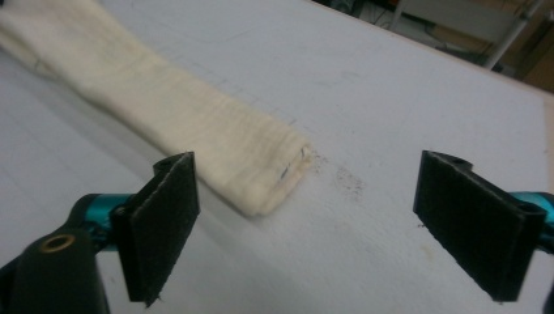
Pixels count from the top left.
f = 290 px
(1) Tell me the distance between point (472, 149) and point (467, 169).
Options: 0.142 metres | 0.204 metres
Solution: 0.204 metres
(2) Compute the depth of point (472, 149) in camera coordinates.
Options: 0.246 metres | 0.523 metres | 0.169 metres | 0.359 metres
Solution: 0.246 metres
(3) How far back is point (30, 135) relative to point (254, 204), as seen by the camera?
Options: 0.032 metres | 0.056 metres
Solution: 0.032 metres
